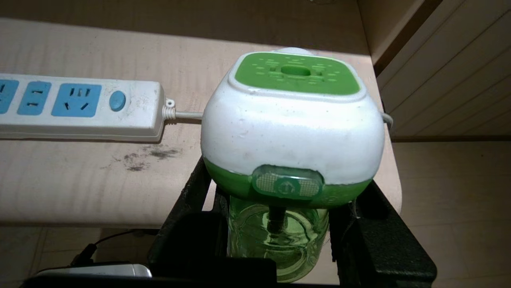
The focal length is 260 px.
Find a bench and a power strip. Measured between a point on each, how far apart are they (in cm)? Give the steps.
Bench: at (60, 188), depth ≈ 21.9 cm
Power strip: at (80, 105), depth ≈ 22.2 cm
Difference across the image ≈ 7.3 cm
Depth difference = 22.2 − 21.9 = 0.3 cm
Distance = √(difference across the image² + depth difference²) = √(7.3² + 0.3²) = 7.3 cm
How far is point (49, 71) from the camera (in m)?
0.27
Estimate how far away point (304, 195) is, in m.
0.08
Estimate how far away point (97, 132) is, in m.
0.22
